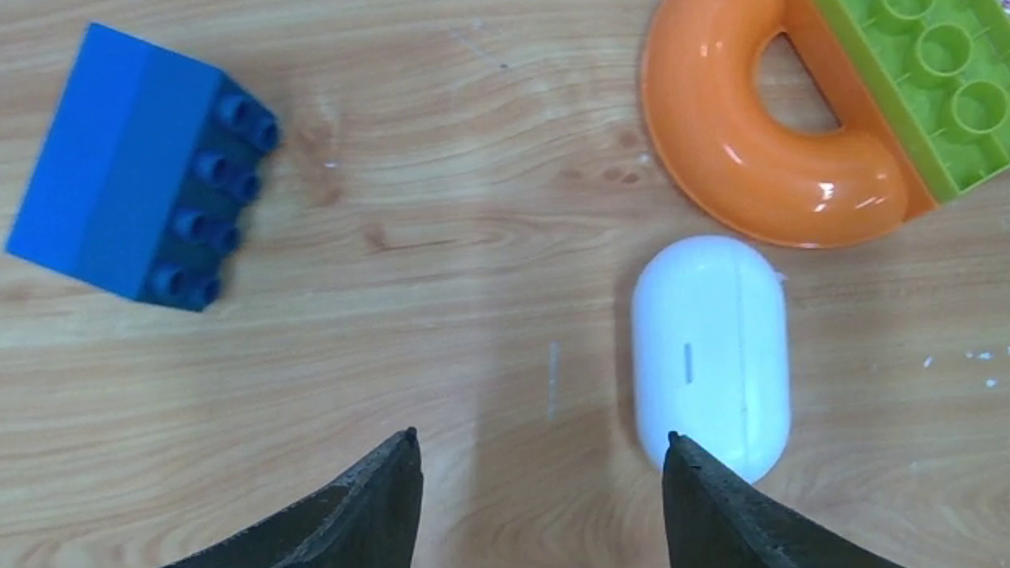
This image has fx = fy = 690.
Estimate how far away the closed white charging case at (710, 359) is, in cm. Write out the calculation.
True span ≈ 3.9 cm
Endpoints: (634, 362), (788, 357)
Apparent span = √((788 - 634)² + (362 - 357)²) = 154 px
Depth = focal length · true span / apparent span = 690 · 3.9 / 154 = 17.5 cm
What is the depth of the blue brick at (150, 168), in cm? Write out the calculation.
True span ≈ 6.3 cm
Endpoints: (105, 290), (192, 59)
Apparent span = √((192 - 105)² + (290 - 59)²) = 247 px
Depth = focal length · true span / apparent span = 690 · 6.3 / 247 = 17.6 cm
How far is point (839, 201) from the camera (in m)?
0.180
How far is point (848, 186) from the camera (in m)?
0.179
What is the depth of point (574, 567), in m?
0.196
